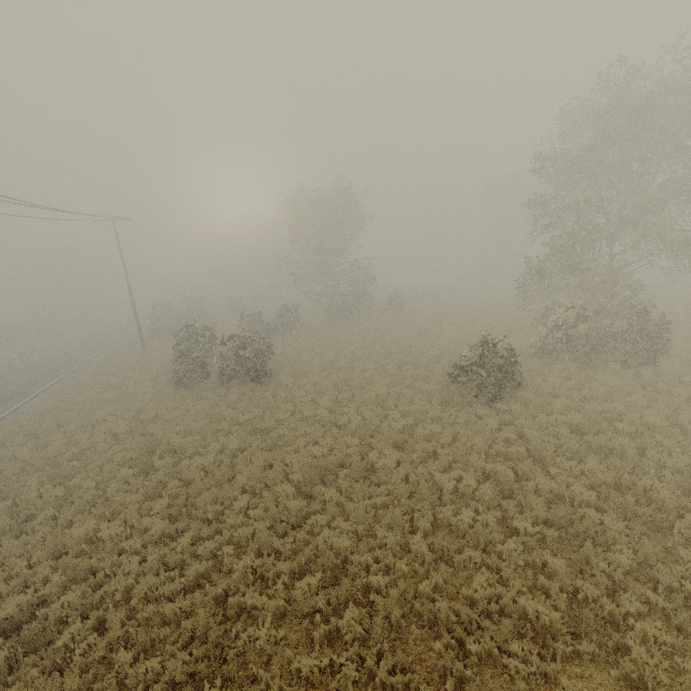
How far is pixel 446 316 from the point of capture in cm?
3058

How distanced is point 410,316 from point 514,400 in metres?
19.5

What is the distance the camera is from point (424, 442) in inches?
462

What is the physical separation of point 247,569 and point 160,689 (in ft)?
7.38

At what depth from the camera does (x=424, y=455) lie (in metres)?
11.5

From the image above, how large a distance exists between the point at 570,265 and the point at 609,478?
14612 mm

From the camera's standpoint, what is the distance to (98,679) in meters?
6.52

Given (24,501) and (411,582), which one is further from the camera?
(24,501)

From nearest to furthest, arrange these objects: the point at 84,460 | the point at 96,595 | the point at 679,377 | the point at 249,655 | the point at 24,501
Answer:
the point at 249,655, the point at 96,595, the point at 24,501, the point at 84,460, the point at 679,377

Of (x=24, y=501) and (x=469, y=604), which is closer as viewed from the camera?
(x=469, y=604)

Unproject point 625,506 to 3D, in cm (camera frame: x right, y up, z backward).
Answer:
(698, -402, -860)

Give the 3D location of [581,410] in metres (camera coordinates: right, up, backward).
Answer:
(8.94, -2.47, -13.09)

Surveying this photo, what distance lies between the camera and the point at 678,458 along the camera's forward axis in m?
10.0

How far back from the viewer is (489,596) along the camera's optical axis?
6957mm

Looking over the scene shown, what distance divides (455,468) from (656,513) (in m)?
4.75

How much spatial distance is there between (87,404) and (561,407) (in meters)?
23.8

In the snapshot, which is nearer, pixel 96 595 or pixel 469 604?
pixel 469 604

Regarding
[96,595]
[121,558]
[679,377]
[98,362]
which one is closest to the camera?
[96,595]

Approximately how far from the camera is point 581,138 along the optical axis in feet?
66.6

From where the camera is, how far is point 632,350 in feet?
55.2
